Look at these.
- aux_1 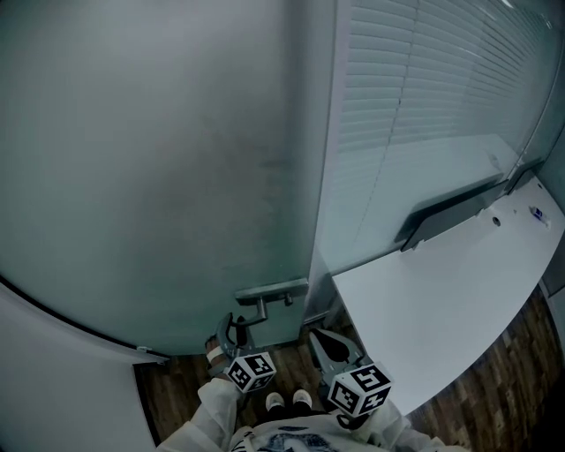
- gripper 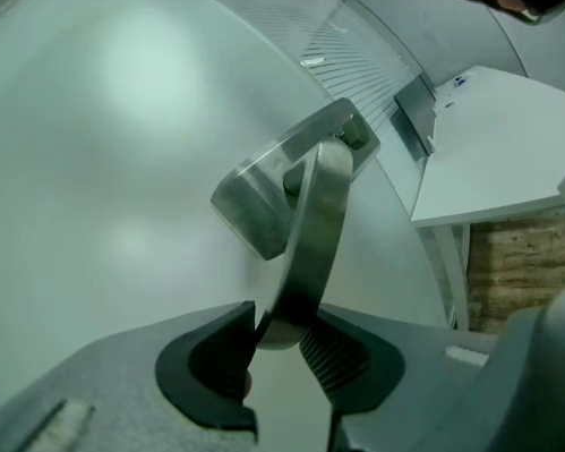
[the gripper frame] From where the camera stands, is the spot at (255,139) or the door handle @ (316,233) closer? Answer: The door handle @ (316,233).
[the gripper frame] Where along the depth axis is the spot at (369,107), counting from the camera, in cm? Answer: 39.4 cm.
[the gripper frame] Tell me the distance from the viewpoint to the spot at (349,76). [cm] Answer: 37.9 cm.
